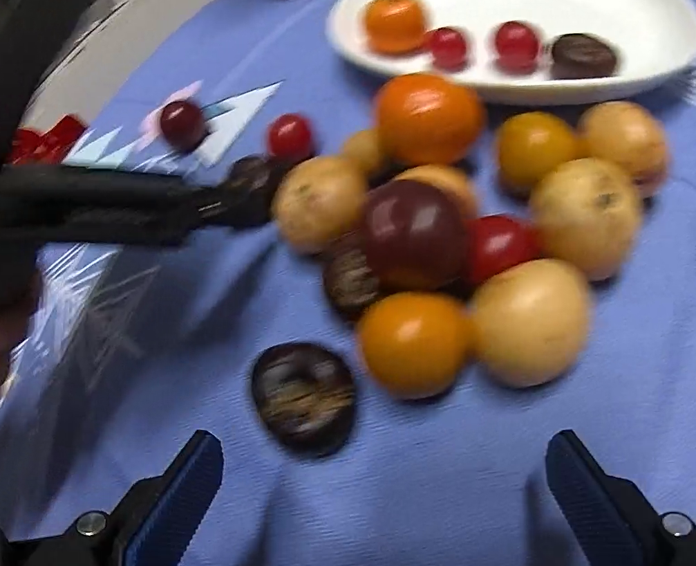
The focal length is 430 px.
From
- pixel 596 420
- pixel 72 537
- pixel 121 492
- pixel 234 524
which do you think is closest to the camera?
pixel 72 537

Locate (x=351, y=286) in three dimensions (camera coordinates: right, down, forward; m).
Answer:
(0.001, 0.001, 0.168)

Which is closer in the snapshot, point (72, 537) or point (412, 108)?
point (72, 537)

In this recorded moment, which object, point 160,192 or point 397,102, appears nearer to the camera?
point 160,192

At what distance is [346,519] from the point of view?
0.467 ft

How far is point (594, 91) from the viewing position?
0.161 metres

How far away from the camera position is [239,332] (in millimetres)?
201

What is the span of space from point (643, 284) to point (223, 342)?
193 millimetres

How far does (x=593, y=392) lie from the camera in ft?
0.438

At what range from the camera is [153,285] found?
24.3 centimetres

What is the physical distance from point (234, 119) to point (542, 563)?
1.076 feet

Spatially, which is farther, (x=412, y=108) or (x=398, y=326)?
(x=412, y=108)

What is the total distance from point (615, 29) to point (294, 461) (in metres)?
0.332

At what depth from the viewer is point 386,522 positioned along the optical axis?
137mm

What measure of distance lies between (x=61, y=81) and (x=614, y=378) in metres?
1.454

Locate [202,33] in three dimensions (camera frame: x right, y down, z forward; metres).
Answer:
(-0.184, -0.311, 0.440)

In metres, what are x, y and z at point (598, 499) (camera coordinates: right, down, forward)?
(0.055, 0.047, 0.073)

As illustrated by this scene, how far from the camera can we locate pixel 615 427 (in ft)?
0.408

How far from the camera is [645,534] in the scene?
0.057 metres

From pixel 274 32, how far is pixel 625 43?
1.025ft

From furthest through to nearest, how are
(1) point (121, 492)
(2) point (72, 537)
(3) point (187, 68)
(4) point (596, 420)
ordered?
(3) point (187, 68)
(1) point (121, 492)
(4) point (596, 420)
(2) point (72, 537)

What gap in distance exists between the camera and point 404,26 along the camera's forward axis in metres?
0.231

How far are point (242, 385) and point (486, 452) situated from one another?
0.362 ft
